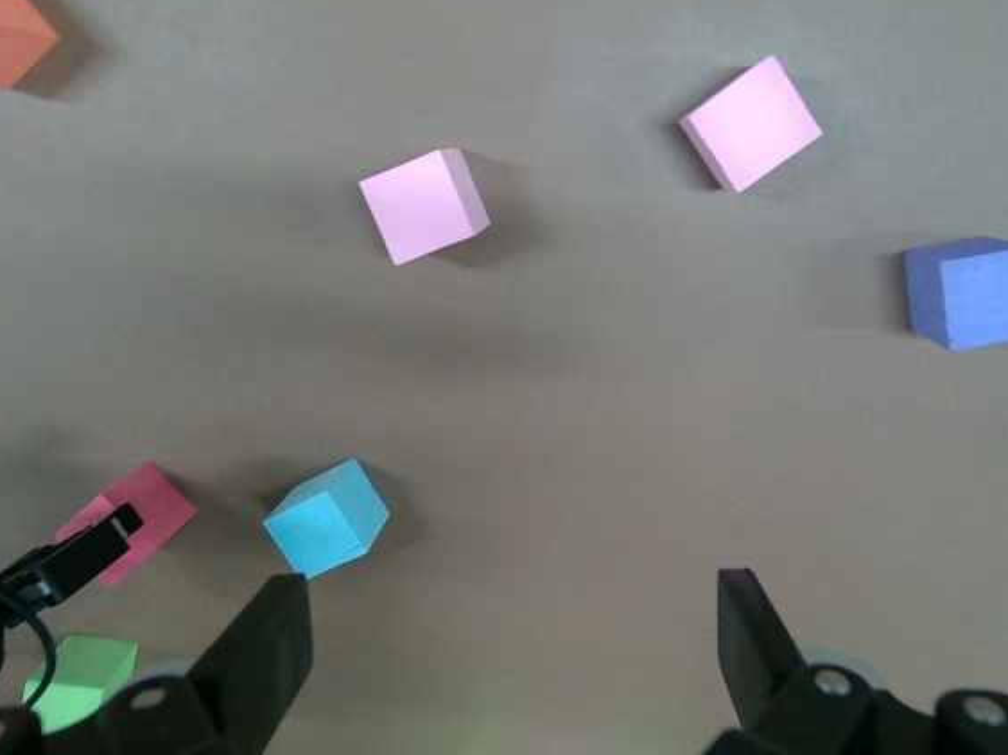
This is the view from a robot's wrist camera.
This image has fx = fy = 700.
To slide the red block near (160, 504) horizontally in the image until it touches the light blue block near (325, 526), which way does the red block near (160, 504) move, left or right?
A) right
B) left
A) right

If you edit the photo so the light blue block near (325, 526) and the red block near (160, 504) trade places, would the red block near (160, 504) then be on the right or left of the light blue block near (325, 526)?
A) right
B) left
A) right

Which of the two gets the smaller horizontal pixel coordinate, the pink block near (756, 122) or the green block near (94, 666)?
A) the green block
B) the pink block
A) the green block

